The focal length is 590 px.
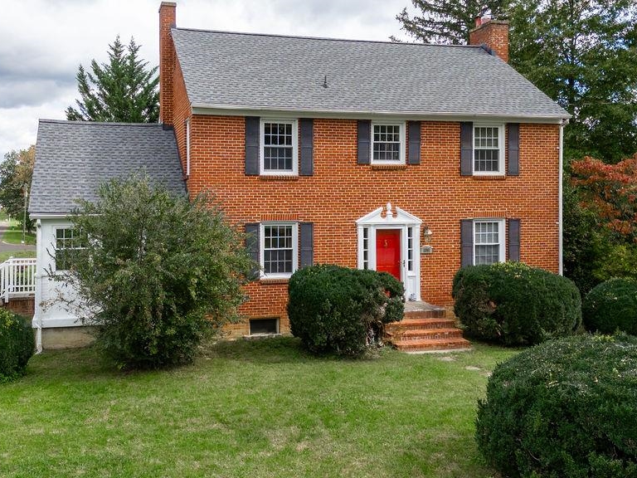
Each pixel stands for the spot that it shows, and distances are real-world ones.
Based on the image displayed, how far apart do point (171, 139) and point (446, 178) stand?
308 inches

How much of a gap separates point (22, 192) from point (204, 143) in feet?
143

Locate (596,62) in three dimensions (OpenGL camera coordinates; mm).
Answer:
(11368, 7213, -24801)

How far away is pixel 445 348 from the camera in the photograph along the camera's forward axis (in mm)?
13213

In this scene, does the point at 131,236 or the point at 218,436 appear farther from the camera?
the point at 131,236

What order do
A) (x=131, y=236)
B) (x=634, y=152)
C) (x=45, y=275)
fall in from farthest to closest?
(x=634, y=152), (x=45, y=275), (x=131, y=236)

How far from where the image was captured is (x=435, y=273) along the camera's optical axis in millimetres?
15782

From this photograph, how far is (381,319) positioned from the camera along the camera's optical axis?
1208 centimetres

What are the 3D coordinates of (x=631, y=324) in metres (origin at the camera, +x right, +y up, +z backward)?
(7.20, -1.98, -14.00)

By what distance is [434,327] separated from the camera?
1390 cm

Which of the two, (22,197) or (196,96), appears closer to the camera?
(196,96)

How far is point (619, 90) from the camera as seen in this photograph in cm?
2506

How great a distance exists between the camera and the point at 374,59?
18.0 m

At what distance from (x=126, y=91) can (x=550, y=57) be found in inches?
860

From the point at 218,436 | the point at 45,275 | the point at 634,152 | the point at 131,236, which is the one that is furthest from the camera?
the point at 634,152

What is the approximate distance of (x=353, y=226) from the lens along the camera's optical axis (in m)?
15.2

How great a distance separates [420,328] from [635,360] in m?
8.17

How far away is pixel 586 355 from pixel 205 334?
6.77 meters

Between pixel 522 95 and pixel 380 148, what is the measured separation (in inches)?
183

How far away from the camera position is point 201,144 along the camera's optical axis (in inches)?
554

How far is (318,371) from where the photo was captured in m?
10.9

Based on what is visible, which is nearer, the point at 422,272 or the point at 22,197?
the point at 422,272

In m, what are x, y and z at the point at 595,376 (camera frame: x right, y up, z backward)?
(2.50, -1.24, -5.49)
